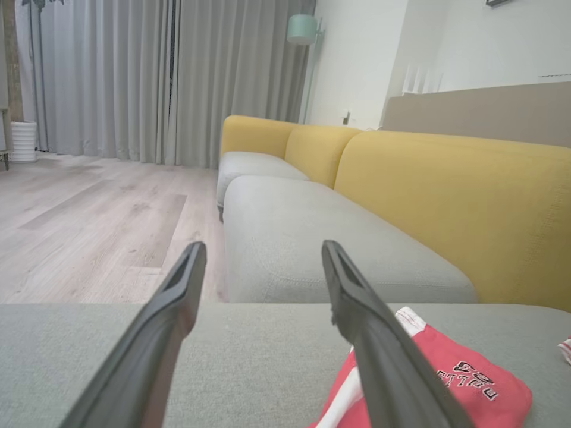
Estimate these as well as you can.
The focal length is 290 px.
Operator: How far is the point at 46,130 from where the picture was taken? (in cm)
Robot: 298.5 cm from the camera.
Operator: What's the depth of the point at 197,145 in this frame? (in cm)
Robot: Somewhere near 345.0 cm.
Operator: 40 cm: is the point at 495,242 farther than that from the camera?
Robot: Yes
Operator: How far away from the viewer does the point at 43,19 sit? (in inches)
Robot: 107.1 in.
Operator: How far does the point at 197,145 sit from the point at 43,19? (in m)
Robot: It comes to 1.957 m.
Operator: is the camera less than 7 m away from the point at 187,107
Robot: Yes
